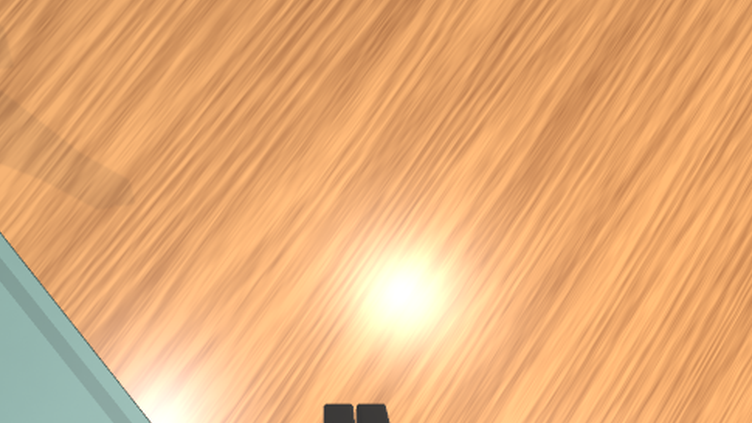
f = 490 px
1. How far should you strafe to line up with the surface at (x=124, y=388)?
10.4 cm to the left to line up with the surface at (x=124, y=388).
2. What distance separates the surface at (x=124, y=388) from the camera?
22.9 cm or so.
